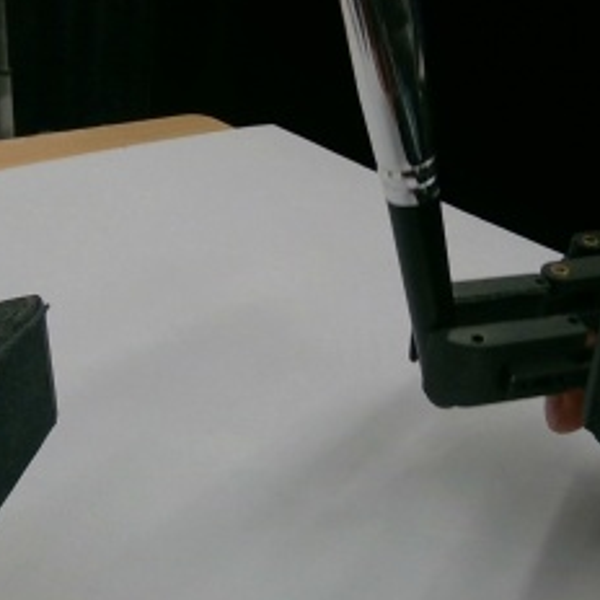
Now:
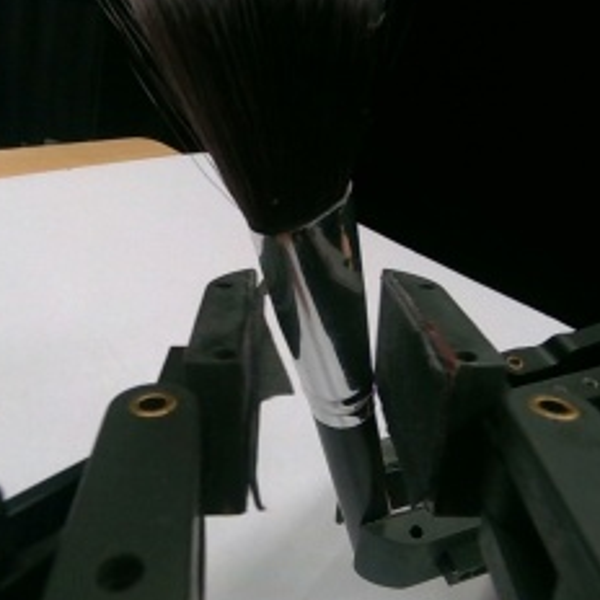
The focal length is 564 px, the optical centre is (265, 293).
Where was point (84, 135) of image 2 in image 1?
[138, 119]
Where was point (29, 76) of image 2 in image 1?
[84, 63]
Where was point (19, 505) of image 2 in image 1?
on the gripper
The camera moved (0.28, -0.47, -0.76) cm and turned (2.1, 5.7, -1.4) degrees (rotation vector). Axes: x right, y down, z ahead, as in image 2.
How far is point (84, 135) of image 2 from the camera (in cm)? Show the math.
Same point in image 1: (138, 119)
Lens distortion: small
Corrected for the turn = (138, 119) rotated by (-2.1, -5.7, 1.4) degrees = (83, 133)
Parallax in y = 133 - 135 = -2 px, too small to triangulate
Depth by eye ≈ 243.0 cm
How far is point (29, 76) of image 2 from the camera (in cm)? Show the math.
Same point in image 1: (84, 63)
Lens distortion: small
Corrected for the turn = (84, 63) rotated by (-2.1, -5.7, 1.4) degrees = (29, 74)
Parallax in y = 74 - 76 = -2 px, too small to triangulate
Depth by eye ≈ 210.7 cm
